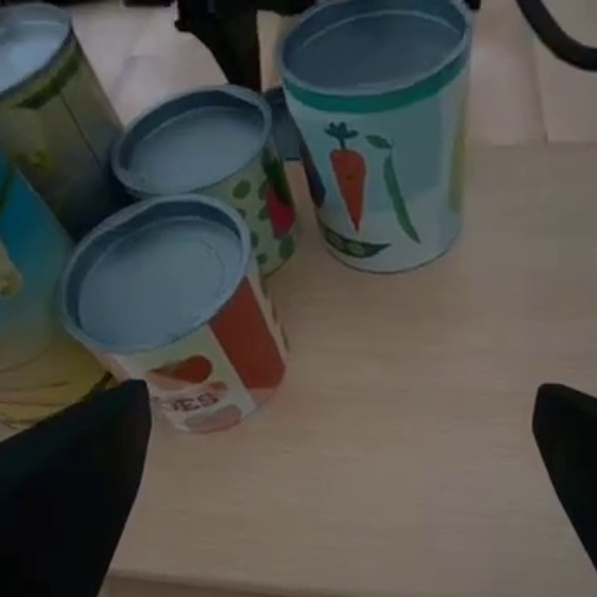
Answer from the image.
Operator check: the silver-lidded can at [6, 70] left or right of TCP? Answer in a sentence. To reach the silver-lidded can at [6, 70], the hand has to go left.
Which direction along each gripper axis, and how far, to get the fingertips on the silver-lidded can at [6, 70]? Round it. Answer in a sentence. Using the gripper's own axes, the move from the fingertips to the silver-lidded can at [6, 70] is 0.11 m left, 0.07 m up and 0.11 m forward.
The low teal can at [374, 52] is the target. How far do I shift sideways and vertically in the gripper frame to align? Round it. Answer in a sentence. To center the low teal can at [374, 52] on the tool axis, the gripper moves 0.01 m right and 0.08 m up.
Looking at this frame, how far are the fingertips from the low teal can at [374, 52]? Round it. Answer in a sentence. Distance from the claw tips to the low teal can at [374, 52] is estimated at 0.14 m.
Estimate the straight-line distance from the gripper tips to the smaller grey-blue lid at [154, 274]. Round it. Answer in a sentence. Measured at the fingertips, my distance to the smaller grey-blue lid at [154, 274] is 0.10 m.
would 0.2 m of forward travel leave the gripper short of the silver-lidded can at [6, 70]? nope
